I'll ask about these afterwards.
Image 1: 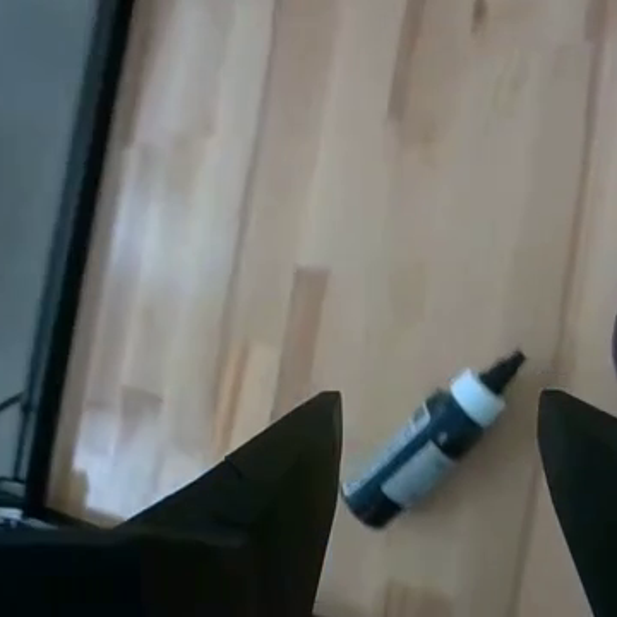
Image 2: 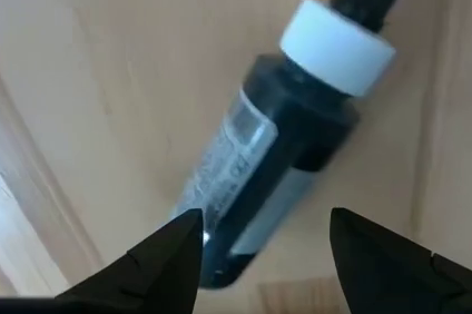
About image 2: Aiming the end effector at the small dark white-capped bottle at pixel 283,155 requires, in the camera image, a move up.
